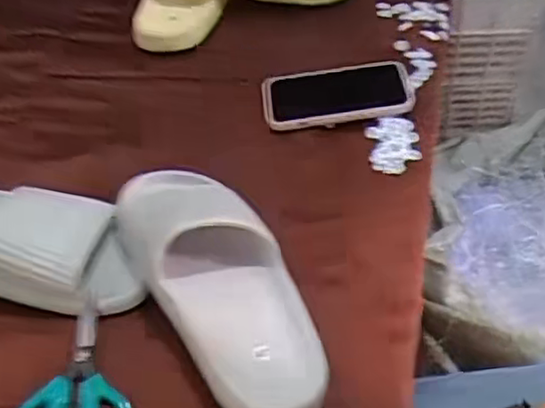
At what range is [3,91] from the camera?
779 millimetres

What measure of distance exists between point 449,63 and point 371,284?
0.600 metres

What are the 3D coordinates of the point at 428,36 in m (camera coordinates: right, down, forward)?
(0.181, -0.195, 0.761)

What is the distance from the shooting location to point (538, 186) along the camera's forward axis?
1.044 metres

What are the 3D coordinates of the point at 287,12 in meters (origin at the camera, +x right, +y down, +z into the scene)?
(0.018, -0.232, 0.805)

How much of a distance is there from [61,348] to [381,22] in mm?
495

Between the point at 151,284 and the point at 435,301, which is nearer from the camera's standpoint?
the point at 151,284

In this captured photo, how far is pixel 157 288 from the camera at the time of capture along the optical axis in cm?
53.7

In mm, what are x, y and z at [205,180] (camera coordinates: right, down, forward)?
(-60, -22, 613)

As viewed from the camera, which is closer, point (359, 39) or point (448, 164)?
point (359, 39)

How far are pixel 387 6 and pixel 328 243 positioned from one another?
362 millimetres

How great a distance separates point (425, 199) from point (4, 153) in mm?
431

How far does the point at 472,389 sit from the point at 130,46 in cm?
54.1

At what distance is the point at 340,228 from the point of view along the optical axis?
587 mm

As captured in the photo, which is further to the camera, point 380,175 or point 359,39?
point 359,39

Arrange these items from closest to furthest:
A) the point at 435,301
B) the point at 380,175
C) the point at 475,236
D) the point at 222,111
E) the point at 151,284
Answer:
the point at 151,284 → the point at 380,175 → the point at 222,111 → the point at 435,301 → the point at 475,236

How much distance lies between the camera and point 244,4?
0.796 meters

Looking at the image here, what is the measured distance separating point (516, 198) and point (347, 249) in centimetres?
53.3

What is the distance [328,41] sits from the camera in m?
0.770

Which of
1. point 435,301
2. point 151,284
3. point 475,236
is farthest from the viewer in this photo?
point 475,236

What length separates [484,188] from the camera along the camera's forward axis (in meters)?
0.992

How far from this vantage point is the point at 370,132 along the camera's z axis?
26.13 inches

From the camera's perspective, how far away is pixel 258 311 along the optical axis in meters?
0.531
